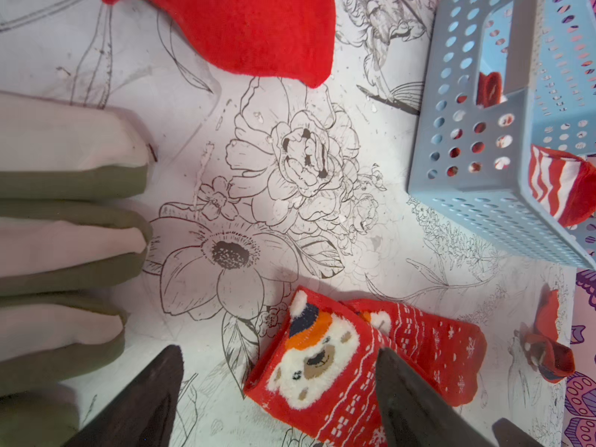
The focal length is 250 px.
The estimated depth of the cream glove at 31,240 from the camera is 8.8 cm.
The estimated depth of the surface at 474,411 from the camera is 32.9 cm.
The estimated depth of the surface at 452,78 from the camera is 22.4 cm.
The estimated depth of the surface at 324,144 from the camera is 18.5 cm.
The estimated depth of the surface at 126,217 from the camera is 10.6 cm.
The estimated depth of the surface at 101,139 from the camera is 9.8 cm.
